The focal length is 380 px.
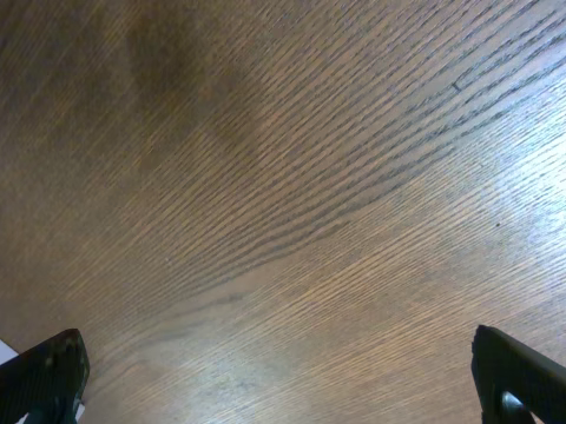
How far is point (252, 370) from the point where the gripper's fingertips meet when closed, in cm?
17.5

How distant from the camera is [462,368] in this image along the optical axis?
0.762ft

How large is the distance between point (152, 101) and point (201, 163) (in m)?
0.036

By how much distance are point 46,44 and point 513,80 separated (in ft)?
0.668

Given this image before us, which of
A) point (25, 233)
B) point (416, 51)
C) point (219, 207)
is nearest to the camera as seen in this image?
point (416, 51)

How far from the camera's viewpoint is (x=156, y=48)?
16.6cm

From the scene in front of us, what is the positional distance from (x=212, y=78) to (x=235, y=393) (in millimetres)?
211

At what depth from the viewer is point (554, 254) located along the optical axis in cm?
19.1

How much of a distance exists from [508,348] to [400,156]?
10.9 cm

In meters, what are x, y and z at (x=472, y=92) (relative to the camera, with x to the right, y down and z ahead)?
(0.079, -0.050, 0.161)

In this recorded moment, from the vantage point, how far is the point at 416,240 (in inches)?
7.71

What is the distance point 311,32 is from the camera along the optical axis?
157 millimetres

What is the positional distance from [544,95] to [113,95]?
0.188 metres

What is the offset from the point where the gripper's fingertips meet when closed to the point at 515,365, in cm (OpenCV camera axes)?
(5.1, -0.3, -1.6)

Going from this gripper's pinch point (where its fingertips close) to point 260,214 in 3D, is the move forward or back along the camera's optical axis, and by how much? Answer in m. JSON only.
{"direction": "forward", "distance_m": 0.104}

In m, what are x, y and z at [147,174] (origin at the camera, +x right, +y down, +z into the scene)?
(-0.070, -0.019, 0.195)

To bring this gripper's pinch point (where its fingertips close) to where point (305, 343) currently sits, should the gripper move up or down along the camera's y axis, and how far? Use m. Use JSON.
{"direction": "down", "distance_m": 0.047}

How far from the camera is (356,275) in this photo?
20.9 centimetres

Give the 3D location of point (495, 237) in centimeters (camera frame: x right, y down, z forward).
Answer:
(10.4, 1.2, 19.0)

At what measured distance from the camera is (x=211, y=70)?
0.168 m

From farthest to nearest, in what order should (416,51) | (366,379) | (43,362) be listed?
(366,379), (416,51), (43,362)

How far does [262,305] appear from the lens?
227 mm

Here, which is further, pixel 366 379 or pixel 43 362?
pixel 366 379

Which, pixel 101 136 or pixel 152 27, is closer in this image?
pixel 152 27

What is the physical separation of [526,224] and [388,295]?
2.98 inches

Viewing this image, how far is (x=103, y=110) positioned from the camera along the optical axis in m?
0.181
